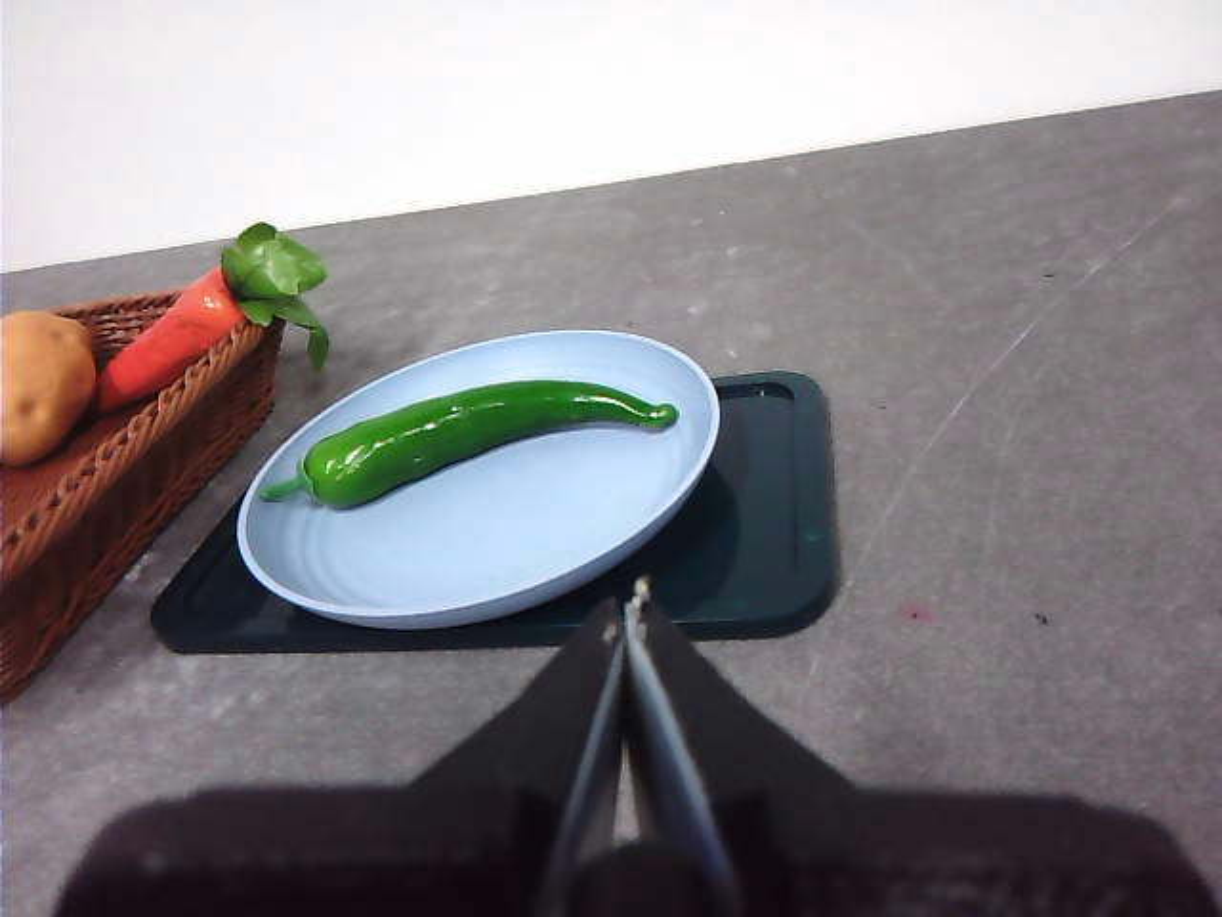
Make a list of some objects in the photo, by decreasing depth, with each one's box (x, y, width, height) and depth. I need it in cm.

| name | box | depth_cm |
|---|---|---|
| orange carrot | [97, 266, 149, 145] | 45.2 |
| brown potato | [0, 311, 95, 155] | 44.6 |
| green chili pepper | [260, 380, 418, 128] | 36.5 |
| light blue plate | [237, 331, 483, 298] | 34.7 |
| brown wicker basket | [0, 290, 283, 411] | 32.0 |
| dark green tray | [151, 373, 687, 280] | 31.4 |

